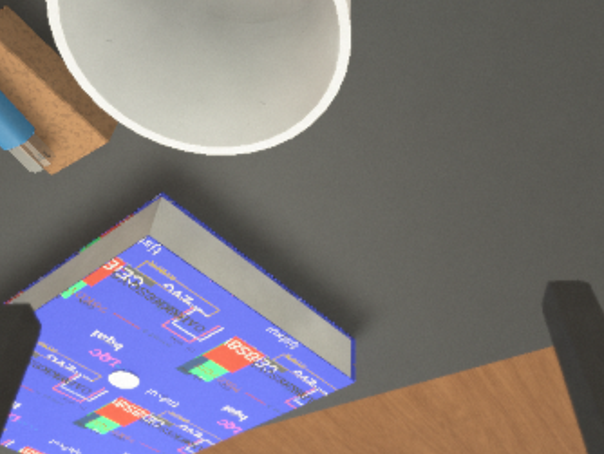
Give me the range from the camera to the plug at (x=4, y=123). Answer in millimetres. A rough figure will do. Write numbers in words.
Answer: Two hundred seventy-nine millimetres
From where this photo was taken, how far away is the box at (x=29, y=85) (millimetres)? A rough figure will do. Write numbers in words.
Answer: Two hundred seventy-nine millimetres
From this vantage point, how far off is the coin at (x=123, y=378) (millimetres)? A rough figure will do. Write numbers in words.
Answer: Four hundred nine millimetres
Judge whether the book at (x=167, y=331) lies more than 700 millimetres away from the camera.
Answer: No
Camera-to-surface at (x=413, y=328) range (millimetres)? A rough figure will do. Write numbers in words.
Answer: Four hundred nineteen millimetres
